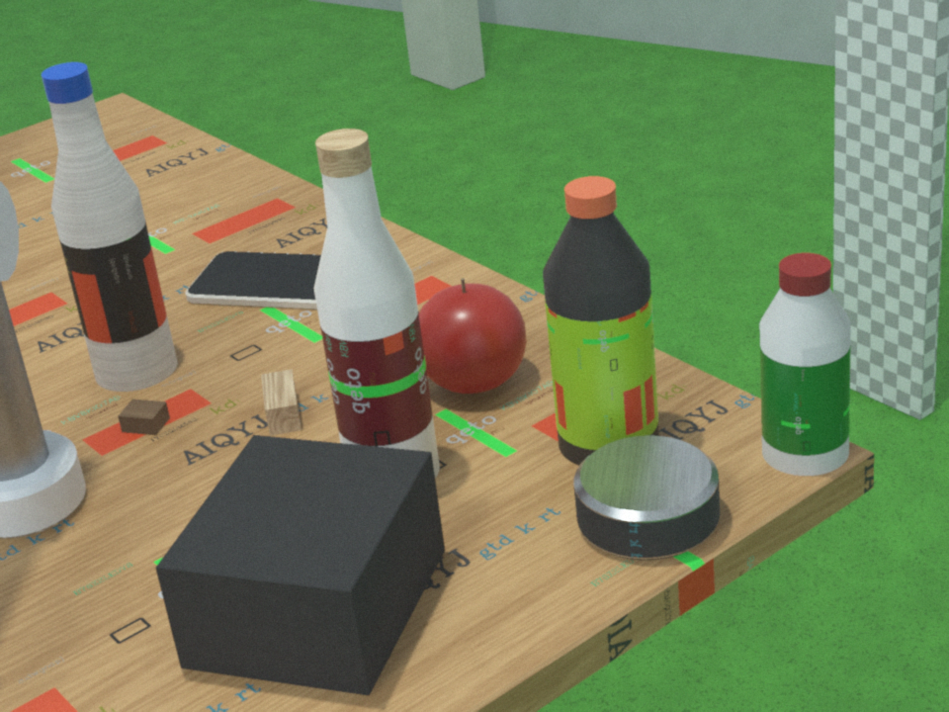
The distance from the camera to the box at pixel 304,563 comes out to 88 cm.
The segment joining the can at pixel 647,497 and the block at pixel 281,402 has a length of 28 cm.
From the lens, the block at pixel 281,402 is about 112 cm away.
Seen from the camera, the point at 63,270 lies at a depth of 137 cm.
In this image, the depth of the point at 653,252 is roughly 291 cm.
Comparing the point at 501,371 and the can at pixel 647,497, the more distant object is the point at 501,371.
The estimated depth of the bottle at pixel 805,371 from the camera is 98 cm.
